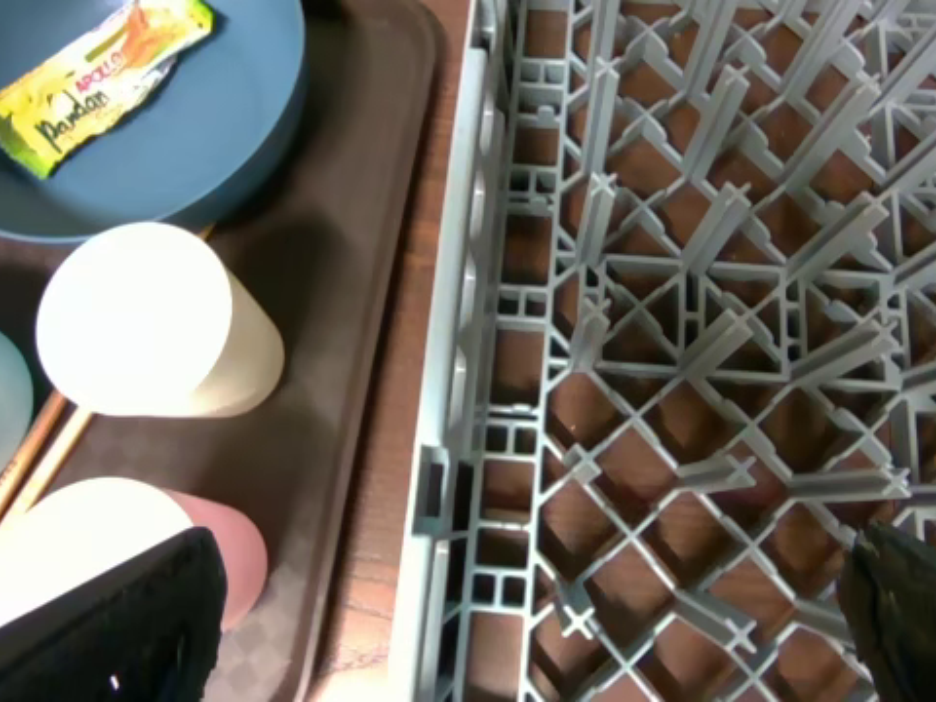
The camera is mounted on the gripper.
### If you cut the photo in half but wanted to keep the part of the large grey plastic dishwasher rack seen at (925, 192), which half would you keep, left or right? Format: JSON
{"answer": "right"}

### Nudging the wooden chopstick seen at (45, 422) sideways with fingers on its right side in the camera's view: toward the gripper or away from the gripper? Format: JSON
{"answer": "away from the gripper"}

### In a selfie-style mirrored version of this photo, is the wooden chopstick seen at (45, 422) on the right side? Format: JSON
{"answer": "yes"}

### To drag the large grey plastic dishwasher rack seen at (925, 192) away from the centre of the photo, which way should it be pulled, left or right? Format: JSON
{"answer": "right"}

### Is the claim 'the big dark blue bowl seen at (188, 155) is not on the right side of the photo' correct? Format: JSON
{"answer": "yes"}

